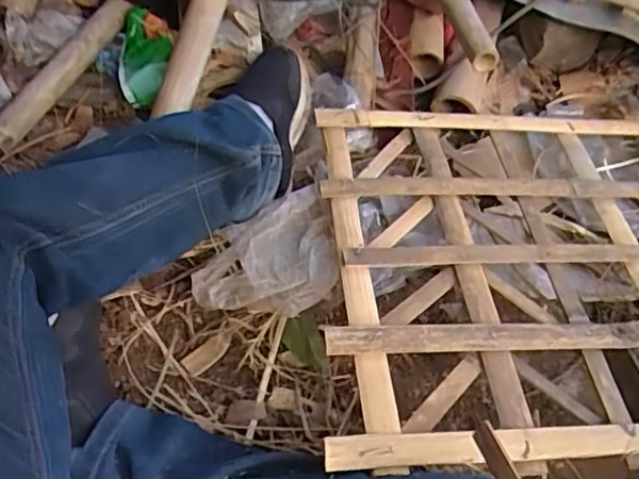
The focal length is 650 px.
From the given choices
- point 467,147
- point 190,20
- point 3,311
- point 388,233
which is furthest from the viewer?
point 467,147

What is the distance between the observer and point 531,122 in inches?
39.12

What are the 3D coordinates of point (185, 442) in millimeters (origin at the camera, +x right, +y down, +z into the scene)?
(-128, 195, 627)

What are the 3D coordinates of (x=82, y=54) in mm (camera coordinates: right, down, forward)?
(-321, -251, 909)

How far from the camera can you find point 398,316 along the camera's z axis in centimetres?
67.8

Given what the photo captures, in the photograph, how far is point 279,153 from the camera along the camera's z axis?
832 millimetres

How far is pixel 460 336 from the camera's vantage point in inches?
25.70

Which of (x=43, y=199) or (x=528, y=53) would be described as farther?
(x=528, y=53)

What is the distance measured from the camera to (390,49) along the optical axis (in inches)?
43.75

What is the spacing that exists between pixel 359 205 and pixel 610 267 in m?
0.335

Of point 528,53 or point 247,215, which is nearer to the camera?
point 247,215

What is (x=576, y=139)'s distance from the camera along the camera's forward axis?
3.203ft

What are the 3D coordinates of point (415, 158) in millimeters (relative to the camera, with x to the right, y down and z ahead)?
(136, -115, 913)

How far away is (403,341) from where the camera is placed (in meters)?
0.640

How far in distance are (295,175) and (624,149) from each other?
527 millimetres

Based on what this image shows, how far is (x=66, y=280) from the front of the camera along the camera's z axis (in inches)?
24.19

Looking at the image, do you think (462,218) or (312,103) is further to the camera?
(312,103)

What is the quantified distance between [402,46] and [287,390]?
2.016ft

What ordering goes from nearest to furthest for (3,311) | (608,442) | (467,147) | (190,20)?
(3,311)
(608,442)
(190,20)
(467,147)

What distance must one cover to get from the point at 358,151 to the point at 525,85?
16.00 inches

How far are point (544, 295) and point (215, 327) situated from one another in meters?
0.403

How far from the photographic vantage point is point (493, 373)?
637mm

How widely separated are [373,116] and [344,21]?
0.737ft
